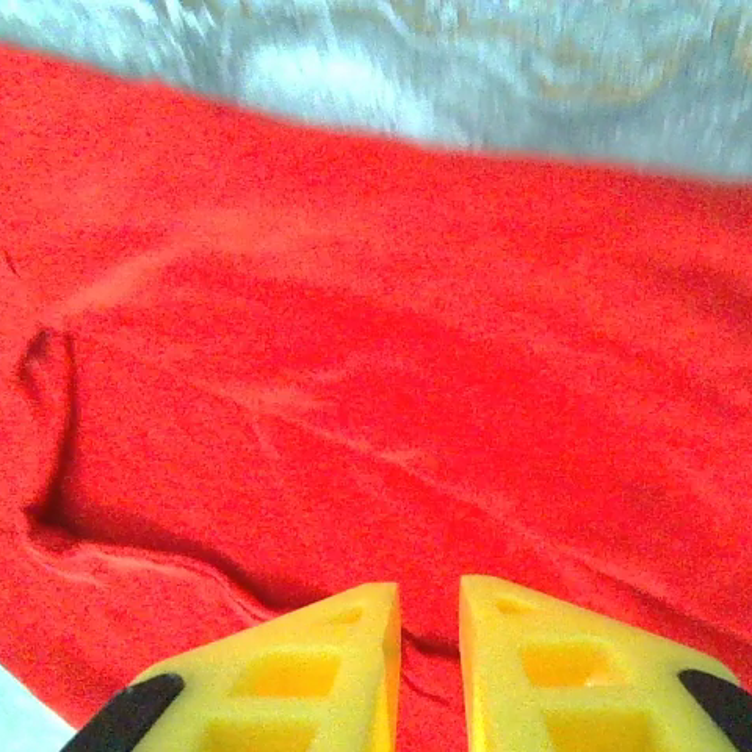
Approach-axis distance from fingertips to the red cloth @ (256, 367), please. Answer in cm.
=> 11.0 cm
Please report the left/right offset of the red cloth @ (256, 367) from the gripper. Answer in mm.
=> 55 mm left
